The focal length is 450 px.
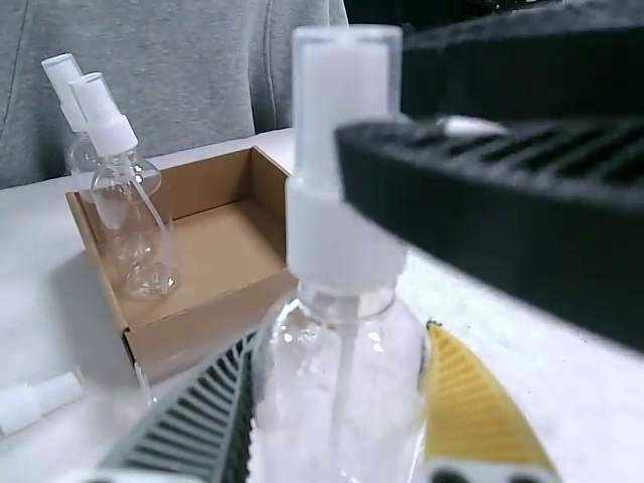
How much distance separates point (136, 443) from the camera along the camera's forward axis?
7.8cm

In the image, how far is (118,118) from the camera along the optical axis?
0.257 metres

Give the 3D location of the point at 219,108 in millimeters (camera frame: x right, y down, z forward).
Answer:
(-108, -142, 477)

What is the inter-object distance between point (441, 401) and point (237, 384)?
4.1 cm

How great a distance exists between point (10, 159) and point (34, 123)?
0.139 ft

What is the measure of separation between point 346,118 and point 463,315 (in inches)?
10.70

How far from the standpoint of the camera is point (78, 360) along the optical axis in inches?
11.15

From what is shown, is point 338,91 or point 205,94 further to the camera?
point 205,94

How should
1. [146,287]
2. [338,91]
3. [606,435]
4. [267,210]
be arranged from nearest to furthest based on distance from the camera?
[338,91] < [606,435] < [146,287] < [267,210]

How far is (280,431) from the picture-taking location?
9.8 centimetres

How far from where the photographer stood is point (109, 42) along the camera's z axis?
0.396 m

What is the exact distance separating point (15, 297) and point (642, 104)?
37.2cm

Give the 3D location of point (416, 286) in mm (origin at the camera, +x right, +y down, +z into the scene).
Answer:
(70, 32, 339)

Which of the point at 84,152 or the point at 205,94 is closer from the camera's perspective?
the point at 84,152

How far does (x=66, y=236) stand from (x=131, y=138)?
0.160m

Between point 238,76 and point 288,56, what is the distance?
66 mm

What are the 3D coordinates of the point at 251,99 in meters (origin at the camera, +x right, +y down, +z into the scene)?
(-0.080, -0.161, 0.507)

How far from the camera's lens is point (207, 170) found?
376 mm

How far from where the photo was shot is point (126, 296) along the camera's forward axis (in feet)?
1.048

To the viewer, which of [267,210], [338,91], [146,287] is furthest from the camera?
[267,210]

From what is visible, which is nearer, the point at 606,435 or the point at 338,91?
the point at 338,91

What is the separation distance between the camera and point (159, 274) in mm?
326

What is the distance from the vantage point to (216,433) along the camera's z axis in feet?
0.267
